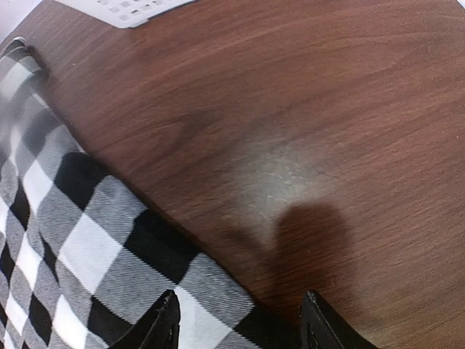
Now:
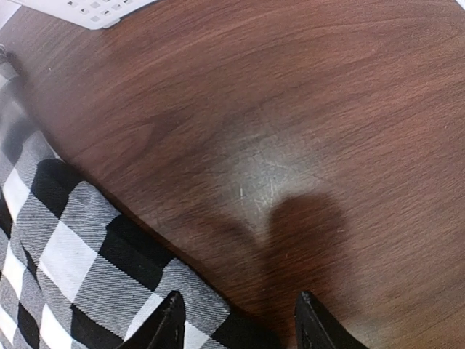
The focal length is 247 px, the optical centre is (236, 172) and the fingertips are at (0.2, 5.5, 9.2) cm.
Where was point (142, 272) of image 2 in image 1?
[167, 265]
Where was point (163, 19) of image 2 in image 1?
[192, 22]
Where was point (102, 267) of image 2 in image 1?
[126, 260]
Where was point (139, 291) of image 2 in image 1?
[164, 284]
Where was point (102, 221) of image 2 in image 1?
[128, 214]
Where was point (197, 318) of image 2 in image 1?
[221, 311]
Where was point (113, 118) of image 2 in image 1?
[142, 116]
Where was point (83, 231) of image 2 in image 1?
[108, 224]
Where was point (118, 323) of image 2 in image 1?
[138, 316]
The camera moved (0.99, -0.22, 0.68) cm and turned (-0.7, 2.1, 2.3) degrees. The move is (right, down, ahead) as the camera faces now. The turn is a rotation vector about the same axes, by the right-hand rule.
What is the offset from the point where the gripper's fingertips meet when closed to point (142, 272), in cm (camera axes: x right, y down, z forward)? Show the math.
Same point in image 1: (167, 265)
Lens distortion: too large to triangulate
Depth by eye ≈ 11.5 cm
Right of the camera ≈ -4.9 cm
Down from the camera ≈ 5.2 cm
From the fingertips = (right, down, depth) − fingertips = (-4.9, 5.2, 11.5) − (0.2, 5.5, 9.2) = (-5.1, -0.3, 2.3) cm
If I closed now, would that point be between the fingertips? no
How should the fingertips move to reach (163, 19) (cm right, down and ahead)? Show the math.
Same point in image 1: (192, 22)
Lens distortion: too large to triangulate
Depth by eye ≈ 15.4 cm
Right of the camera ≈ -5.4 cm
Down from the camera ≈ -11.4 cm
From the fingertips = (right, down, depth) − fingertips = (-5.4, -11.4, 15.4) − (0.2, 5.5, 9.2) = (-5.6, -16.9, 6.2) cm
If I closed now, would that point be between the fingertips? no
